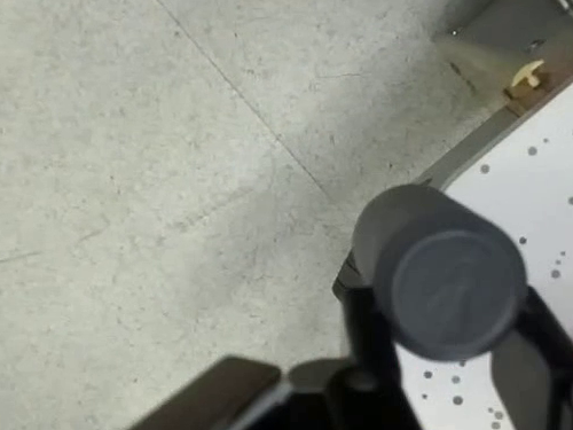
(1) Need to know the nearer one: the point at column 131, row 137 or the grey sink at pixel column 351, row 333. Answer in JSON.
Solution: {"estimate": null}
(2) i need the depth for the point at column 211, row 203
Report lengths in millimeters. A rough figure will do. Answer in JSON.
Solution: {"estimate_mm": 845}
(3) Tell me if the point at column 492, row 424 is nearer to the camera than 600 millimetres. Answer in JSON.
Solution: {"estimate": true}
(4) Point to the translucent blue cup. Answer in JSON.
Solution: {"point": null}
